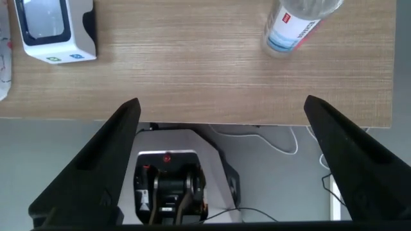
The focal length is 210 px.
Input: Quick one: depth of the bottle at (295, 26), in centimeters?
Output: roughly 20.4 centimeters
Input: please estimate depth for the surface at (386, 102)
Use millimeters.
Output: roughly 314 millimeters
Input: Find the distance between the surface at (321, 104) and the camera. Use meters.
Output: roughly 0.105 meters
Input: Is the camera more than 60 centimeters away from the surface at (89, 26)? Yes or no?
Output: no
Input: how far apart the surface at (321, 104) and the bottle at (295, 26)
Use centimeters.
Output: roughly 13.2 centimeters
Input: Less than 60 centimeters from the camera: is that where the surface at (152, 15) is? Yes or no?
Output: yes
